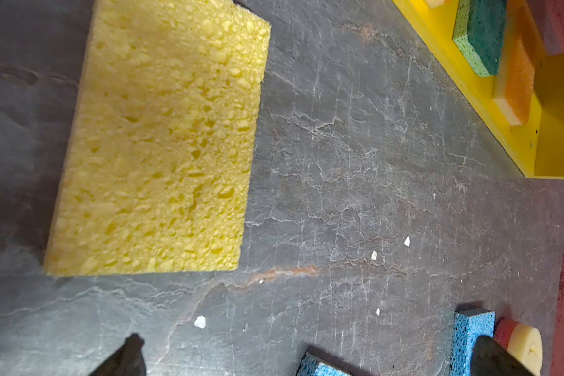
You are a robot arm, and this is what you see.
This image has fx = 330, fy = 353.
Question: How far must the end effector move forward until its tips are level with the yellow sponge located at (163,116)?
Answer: About 0.072 m

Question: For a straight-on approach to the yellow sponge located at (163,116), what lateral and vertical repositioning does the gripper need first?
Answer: Left 0.059 m, then up 0.044 m

